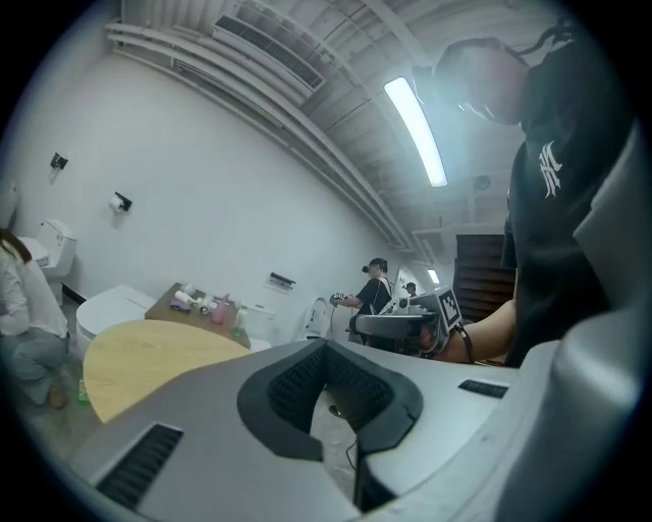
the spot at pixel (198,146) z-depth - 919 millimeters
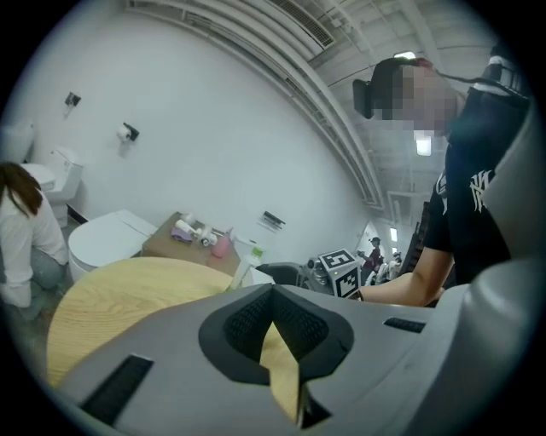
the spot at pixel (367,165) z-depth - 1500 millimeters
